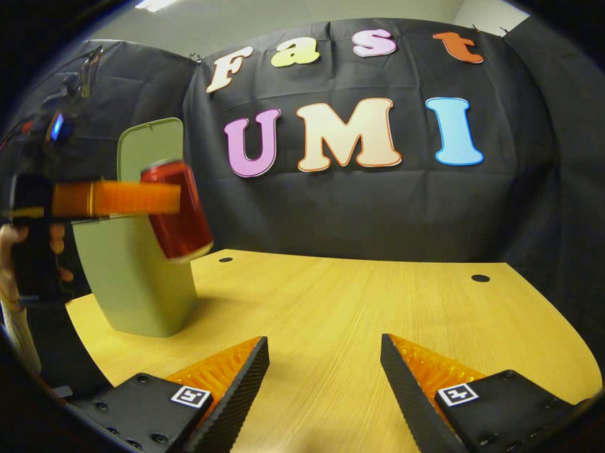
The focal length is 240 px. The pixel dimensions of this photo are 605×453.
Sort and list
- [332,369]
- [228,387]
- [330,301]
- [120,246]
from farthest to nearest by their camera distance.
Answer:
[330,301] → [120,246] → [332,369] → [228,387]

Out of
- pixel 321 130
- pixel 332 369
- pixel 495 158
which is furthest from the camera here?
pixel 321 130

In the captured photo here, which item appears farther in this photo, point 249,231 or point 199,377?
point 249,231

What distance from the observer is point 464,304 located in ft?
1.155

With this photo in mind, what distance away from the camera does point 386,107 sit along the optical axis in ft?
2.227

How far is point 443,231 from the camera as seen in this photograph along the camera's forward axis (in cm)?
63.8

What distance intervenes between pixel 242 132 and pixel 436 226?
872mm

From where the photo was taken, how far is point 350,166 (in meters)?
0.755

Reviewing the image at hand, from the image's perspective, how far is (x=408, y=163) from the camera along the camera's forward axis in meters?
0.668

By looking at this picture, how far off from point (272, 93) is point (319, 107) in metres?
0.259

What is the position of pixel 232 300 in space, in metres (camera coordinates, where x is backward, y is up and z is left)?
(-0.472, -0.176, 0.154)

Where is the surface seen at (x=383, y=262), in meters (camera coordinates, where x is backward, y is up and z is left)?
(-0.686, -0.121, -0.247)

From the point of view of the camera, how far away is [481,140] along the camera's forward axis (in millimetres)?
543

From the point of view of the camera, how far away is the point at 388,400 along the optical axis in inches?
6.53

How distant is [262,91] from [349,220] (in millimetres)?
770

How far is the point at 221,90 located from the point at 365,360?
1.376 meters

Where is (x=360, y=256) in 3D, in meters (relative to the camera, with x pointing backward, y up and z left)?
(-0.767, -0.109, -0.193)

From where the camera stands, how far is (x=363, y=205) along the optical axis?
0.746 m

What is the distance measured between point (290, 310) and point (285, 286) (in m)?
0.131

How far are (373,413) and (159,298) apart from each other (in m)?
0.348

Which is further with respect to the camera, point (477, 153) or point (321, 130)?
point (321, 130)

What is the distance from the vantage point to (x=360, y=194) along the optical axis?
2.452 feet

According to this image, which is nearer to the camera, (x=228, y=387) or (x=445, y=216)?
(x=228, y=387)
